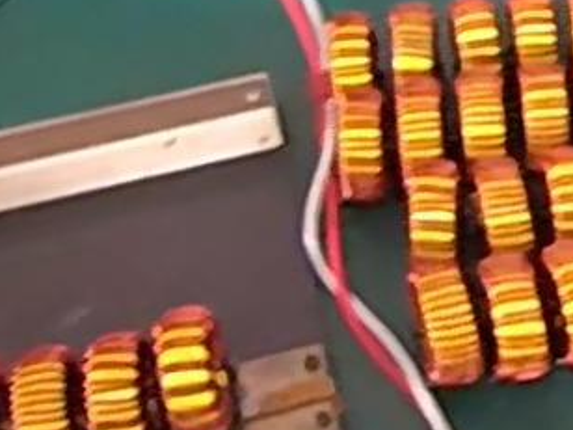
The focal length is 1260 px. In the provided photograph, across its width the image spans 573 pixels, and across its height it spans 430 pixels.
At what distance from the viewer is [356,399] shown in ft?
1.745

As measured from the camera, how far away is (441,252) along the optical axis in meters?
0.524

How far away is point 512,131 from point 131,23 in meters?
0.255

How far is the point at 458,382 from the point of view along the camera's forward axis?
1.700 ft

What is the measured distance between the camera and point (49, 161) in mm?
618

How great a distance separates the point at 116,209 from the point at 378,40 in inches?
6.02

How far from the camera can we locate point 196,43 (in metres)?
0.714

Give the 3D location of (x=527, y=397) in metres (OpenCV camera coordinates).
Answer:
(0.102, 0.077, 0.529)

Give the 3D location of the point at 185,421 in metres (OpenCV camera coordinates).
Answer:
(-0.038, 0.079, 0.497)

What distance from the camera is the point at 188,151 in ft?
2.031

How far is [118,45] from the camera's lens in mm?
718

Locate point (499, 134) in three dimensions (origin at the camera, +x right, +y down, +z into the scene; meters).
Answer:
(0.097, -0.036, 0.566)

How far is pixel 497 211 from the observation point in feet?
1.758

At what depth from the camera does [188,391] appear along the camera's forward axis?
0.492 meters
